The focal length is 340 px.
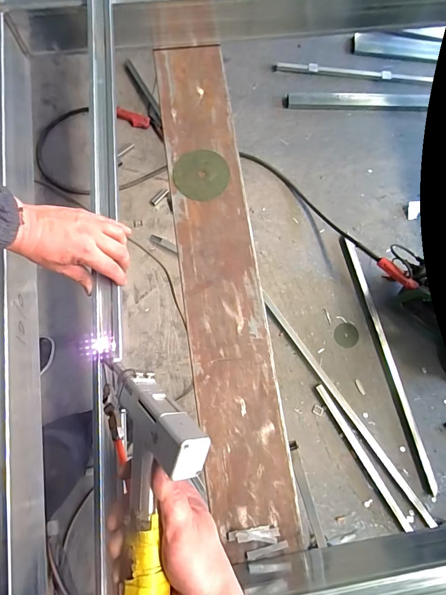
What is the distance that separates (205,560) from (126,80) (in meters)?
1.711

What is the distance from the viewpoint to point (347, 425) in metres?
1.219

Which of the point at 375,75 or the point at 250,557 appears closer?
the point at 250,557

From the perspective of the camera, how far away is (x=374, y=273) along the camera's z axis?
4.369ft

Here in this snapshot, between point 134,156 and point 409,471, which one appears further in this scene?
point 134,156

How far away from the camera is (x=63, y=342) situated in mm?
1266

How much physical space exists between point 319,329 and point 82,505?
104.3 centimetres

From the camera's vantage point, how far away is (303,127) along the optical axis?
56.82 inches

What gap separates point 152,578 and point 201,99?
0.770 meters

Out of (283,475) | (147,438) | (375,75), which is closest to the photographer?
(147,438)

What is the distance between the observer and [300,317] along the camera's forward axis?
51.24 inches

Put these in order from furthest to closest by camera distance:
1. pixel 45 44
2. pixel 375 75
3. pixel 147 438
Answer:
pixel 375 75 > pixel 45 44 > pixel 147 438

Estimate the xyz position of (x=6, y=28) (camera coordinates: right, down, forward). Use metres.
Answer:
(-0.397, -0.493, 0.618)

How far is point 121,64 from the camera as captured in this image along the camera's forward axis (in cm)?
145.3

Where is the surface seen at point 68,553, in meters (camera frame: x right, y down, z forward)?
(-0.500, 0.828, 1.092)

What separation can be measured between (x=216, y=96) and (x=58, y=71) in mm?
1099

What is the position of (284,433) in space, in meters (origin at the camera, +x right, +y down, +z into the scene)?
(0.107, 0.236, 0.584)

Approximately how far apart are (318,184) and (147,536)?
1.386 m

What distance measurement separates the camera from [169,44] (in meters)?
0.708

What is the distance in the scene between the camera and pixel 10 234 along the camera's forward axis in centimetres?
38.9

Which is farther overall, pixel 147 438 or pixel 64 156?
pixel 64 156

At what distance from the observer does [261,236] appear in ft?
4.439

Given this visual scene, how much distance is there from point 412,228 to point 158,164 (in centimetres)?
106.7
